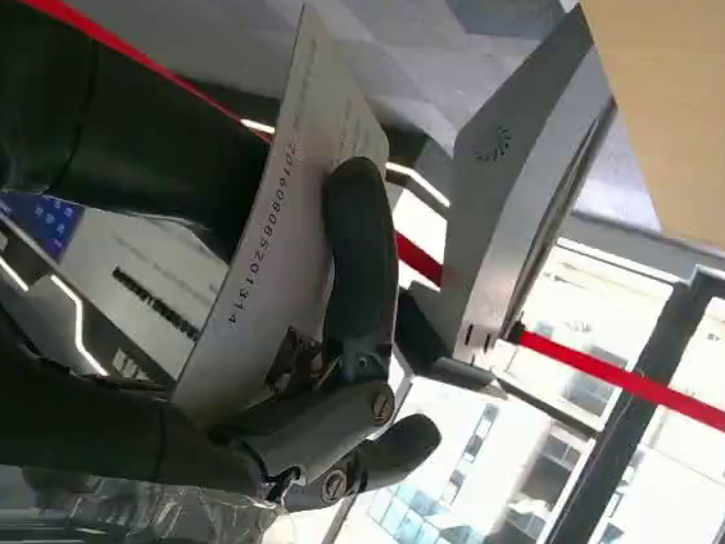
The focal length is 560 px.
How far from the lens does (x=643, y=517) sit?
9.598ft

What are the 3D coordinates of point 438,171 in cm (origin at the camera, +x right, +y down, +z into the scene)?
(42.5, -57.1, 318.7)

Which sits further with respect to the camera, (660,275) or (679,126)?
(660,275)

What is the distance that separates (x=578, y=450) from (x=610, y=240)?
1.21m

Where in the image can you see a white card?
[279, 241]

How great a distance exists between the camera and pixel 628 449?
9.914 ft

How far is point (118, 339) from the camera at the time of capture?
396.5 cm

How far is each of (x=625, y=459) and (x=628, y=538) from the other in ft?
1.31

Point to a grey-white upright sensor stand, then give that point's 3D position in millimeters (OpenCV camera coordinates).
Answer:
(522,190), at (351, -179, 1238)

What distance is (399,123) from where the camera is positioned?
3095 mm

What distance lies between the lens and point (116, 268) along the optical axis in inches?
166.50

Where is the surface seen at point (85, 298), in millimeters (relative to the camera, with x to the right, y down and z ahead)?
(-2229, 212, 4360)

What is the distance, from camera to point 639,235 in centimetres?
316.1

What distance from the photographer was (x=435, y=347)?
1.16 m

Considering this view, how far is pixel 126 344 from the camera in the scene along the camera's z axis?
3895mm

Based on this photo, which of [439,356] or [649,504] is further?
[649,504]

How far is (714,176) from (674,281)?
306.6 cm

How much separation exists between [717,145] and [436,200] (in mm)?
2875

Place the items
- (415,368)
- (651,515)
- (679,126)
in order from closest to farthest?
(679,126) → (415,368) → (651,515)
